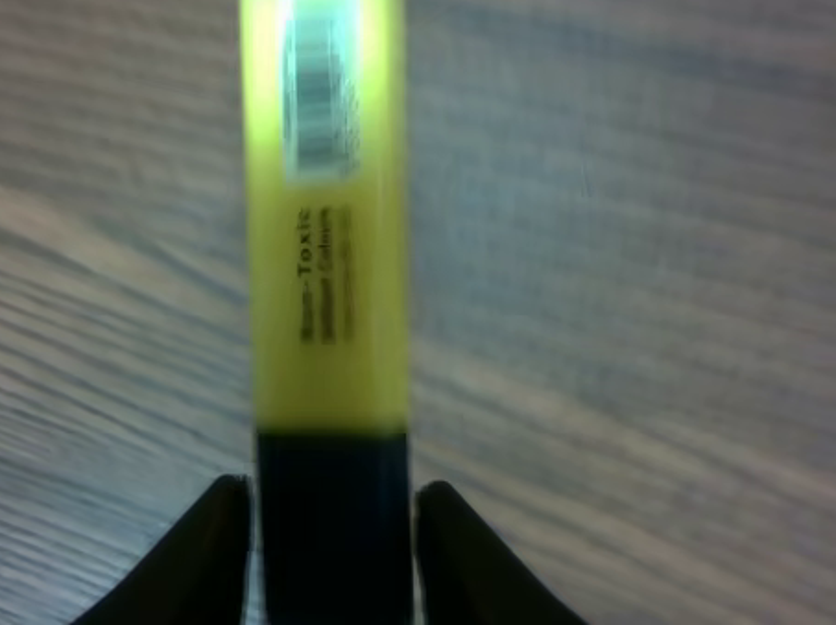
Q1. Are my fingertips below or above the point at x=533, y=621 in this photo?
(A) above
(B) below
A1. A

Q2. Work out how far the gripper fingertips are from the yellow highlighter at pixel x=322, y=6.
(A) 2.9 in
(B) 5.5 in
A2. A

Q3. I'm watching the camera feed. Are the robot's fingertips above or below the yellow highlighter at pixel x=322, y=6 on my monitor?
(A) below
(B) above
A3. A

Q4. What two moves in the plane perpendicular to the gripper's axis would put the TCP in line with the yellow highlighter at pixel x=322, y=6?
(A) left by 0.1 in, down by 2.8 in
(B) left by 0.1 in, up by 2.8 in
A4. B

